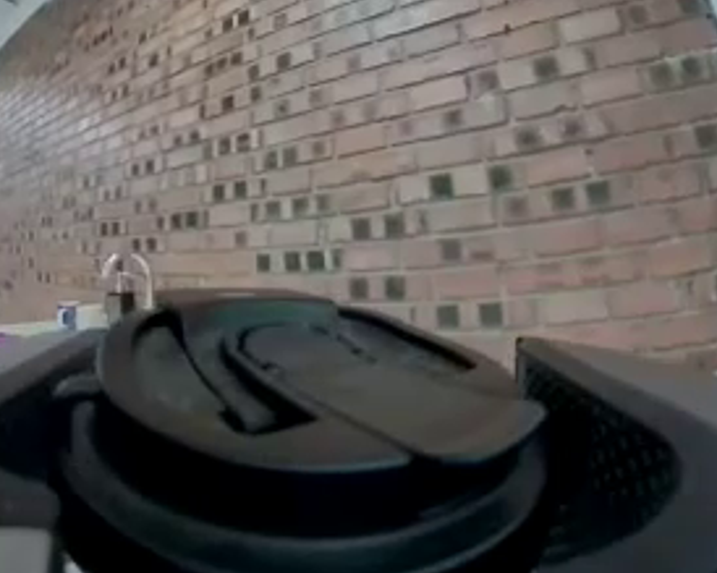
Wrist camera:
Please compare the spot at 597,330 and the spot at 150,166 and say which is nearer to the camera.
spot at 597,330
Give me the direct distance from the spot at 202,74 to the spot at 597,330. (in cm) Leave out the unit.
111.1
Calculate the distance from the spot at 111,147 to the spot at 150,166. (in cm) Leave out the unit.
26.2
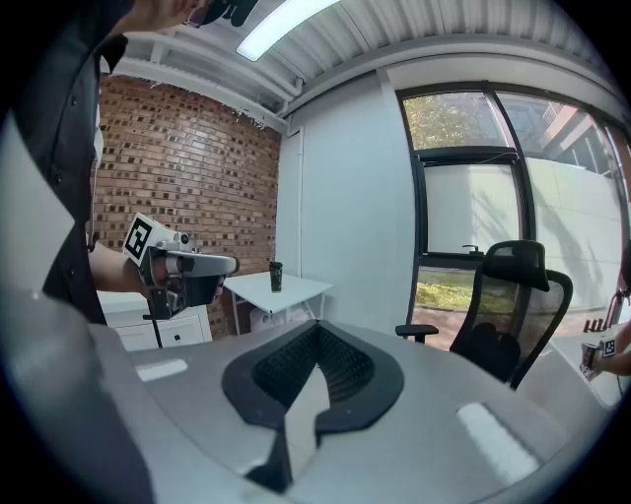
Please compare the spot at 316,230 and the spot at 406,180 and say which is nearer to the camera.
spot at 406,180
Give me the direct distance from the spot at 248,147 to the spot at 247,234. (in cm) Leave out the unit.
93.7
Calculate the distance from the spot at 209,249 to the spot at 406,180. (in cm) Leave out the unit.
158.6
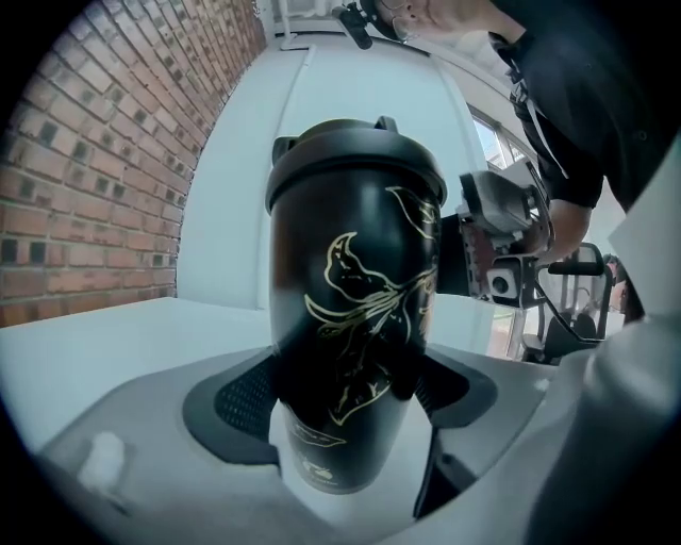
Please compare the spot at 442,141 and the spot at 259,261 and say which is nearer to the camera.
spot at 259,261
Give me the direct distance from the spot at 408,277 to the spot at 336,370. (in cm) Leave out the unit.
5.8
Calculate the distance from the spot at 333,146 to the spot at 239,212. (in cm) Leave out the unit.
58.3
